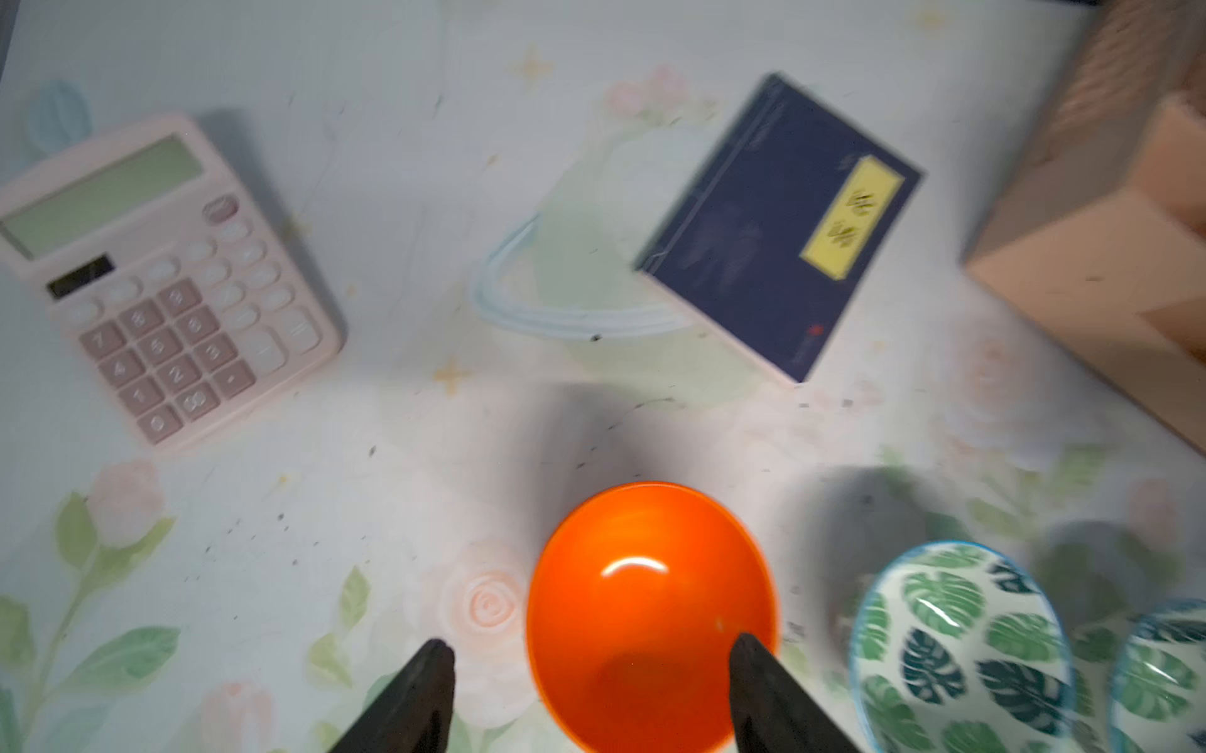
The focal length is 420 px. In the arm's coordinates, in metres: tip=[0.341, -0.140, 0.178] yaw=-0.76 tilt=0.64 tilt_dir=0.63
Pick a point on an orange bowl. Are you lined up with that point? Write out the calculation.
Orange bowl: at (651, 582)
Going straight down, the gripper lands at: (562, 543)
Error right in the image ≈ 0.054 m
Error up in the image ≈ -0.028 m
Image right, in the arm's axes = (cos(yaw), sin(yaw)) = (cos(-0.76), sin(-0.76)) = (0.725, -0.689)
Image up, in the arm's axes = (-sin(yaw), cos(yaw)) = (0.689, 0.725)
Move = error right * image right + error up * image up = 0.054 * (0.725, -0.689) + (-0.028) * (0.689, 0.725) = (0.020, -0.058) m
Goal = tip + move = (0.341, -0.140) + (0.020, -0.058) = (0.361, -0.198) m
Length of the move = sqrt(0.020^2 + (-0.058)^2) = 0.061 m
Lined up (within 0.02 m)? 0.061 >= 0.02, so no
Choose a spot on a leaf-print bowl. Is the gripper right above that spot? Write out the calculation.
Leaf-print bowl: at (961, 657)
Going straight down, the gripper lands at: (562, 543)
Error right in the image ≈ 0.251 m
Error up in the image ≈ -0.076 m
Image right, in the arm's axes = (cos(yaw), sin(yaw)) = (cos(-0.76), sin(-0.76)) = (0.725, -0.689)
Image up, in the arm's axes = (-sin(yaw), cos(yaw)) = (0.689, 0.725)
Move = error right * image right + error up * image up = 0.251 * (0.725, -0.689) + (-0.076) * (0.689, 0.725) = (0.130, -0.228) m
Goal = tip + move = (0.341, -0.140) + (0.130, -0.228) = (0.471, -0.368) m
Length of the move = sqrt(0.130^2 + (-0.228)^2) = 0.262 m
Lined up (within 0.02 m)? 0.262 >= 0.02, so no
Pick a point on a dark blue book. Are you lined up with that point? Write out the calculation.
Dark blue book: at (764, 246)
Going straight down, the gripper lands at: (562, 543)
Error right in the image ≈ 0.141 m
Error up in the image ≈ 0.174 m
Image right, in the arm's axes = (cos(yaw), sin(yaw)) = (cos(-0.76), sin(-0.76)) = (0.725, -0.689)
Image up, in the arm's axes = (-sin(yaw), cos(yaw)) = (0.689, 0.725)
Move = error right * image right + error up * image up = 0.141 * (0.725, -0.689) + 0.174 * (0.689, 0.725) = (0.222, 0.029) m
Goal = tip + move = (0.341, -0.140) + (0.222, 0.029) = (0.563, -0.111) m
Length of the move = sqrt(0.222^2 + 0.029^2) = 0.224 m
Lined up (within 0.02 m)? 0.224 >= 0.02, so no
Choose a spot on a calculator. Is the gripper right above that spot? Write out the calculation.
Calculator: at (140, 239)
Going straight down, the gripper lands at: (562, 543)
Error right in the image ≈ -0.231 m
Error up in the image ≈ 0.153 m
Image right, in the arm's axes = (cos(yaw), sin(yaw)) = (cos(-0.76), sin(-0.76)) = (0.725, -0.689)
Image up, in the arm's axes = (-sin(yaw), cos(yaw)) = (0.689, 0.725)
Move = error right * image right + error up * image up = -0.231 * (0.725, -0.689) + 0.153 * (0.689, 0.725) = (-0.062, 0.270) m
Goal = tip + move = (0.341, -0.140) + (-0.062, 0.270) = (0.279, 0.130) m
Length of the move = sqrt((-0.062)^2 + 0.270^2) = 0.277 m
Lined up (within 0.02 m)? 0.277 >= 0.02, so no
